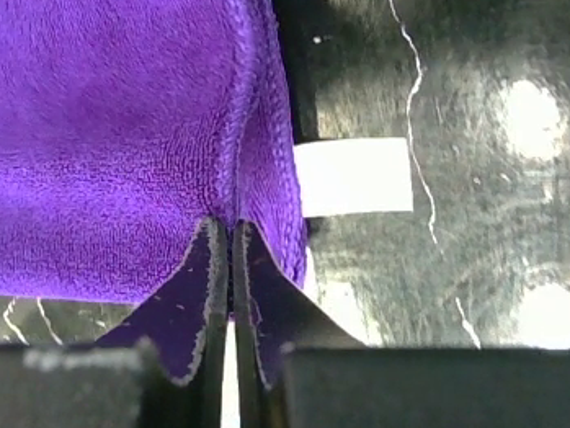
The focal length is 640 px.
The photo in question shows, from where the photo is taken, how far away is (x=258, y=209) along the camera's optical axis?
0.173 m

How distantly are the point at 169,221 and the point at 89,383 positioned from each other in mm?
147

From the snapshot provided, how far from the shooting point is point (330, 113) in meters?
0.183

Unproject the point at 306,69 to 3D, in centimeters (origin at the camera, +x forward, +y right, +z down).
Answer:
(17.7, 0.6, -4.0)

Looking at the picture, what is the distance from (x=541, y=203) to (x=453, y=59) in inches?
1.91

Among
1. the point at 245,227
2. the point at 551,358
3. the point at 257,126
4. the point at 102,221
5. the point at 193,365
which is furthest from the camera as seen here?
the point at 102,221

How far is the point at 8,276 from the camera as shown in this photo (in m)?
0.196

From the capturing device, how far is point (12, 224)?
0.195 meters

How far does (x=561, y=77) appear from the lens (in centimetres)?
16.0

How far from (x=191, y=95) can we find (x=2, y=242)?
8.2 centimetres

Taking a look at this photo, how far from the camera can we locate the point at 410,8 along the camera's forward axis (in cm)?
16.0

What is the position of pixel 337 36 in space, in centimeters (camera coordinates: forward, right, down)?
(16.9, 1.4, -4.8)

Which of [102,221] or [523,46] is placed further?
[102,221]

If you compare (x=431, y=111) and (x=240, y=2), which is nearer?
(x=240, y=2)

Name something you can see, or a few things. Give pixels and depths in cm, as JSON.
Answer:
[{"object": "white label", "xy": [355, 178], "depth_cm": 19.4}]

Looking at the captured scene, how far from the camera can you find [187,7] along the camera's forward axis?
0.152m

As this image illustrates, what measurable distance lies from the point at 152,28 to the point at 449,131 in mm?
84

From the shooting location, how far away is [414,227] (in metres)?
0.198
